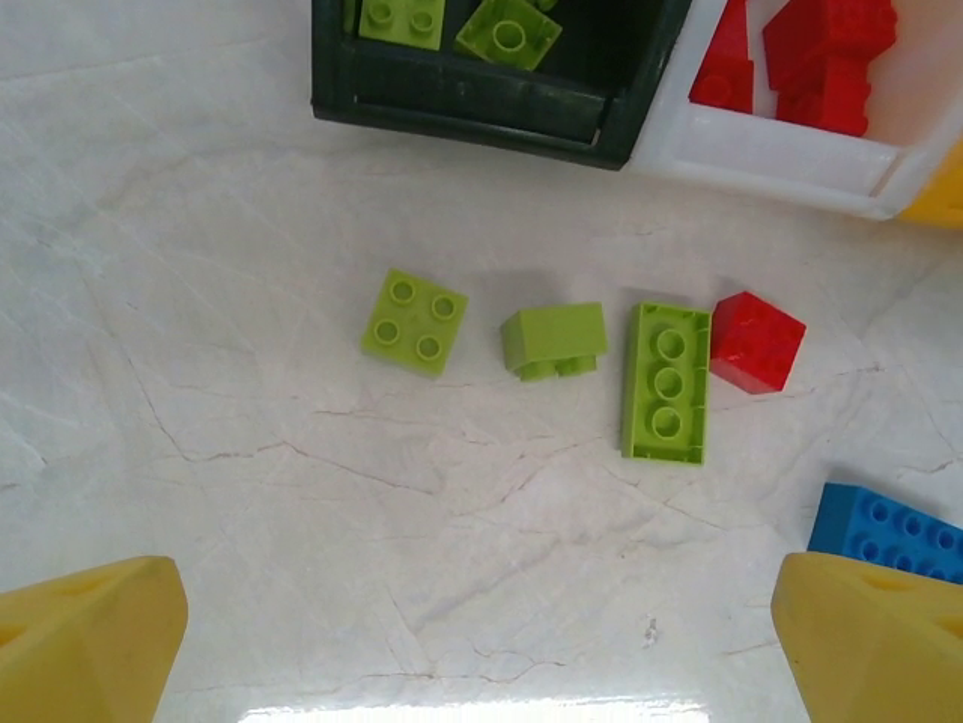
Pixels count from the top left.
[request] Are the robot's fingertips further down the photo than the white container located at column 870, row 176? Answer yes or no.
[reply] yes
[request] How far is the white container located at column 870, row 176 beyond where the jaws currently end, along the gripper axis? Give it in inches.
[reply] about 6.9 inches
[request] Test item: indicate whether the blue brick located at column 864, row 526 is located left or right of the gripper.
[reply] right
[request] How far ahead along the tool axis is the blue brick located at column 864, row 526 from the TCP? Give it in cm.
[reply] about 11.6 centimetres
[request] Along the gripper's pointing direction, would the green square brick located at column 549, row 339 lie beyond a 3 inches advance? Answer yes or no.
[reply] yes
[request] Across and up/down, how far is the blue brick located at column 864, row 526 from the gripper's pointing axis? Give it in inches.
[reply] 6.2 inches right, then 3.6 inches down
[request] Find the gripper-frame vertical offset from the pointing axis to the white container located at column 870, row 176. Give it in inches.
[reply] 1.4 inches up
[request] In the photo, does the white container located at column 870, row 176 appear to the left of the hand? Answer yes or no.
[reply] no
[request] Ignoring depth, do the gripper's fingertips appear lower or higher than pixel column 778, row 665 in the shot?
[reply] higher
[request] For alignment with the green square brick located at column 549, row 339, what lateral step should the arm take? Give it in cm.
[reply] 2.7 centimetres right
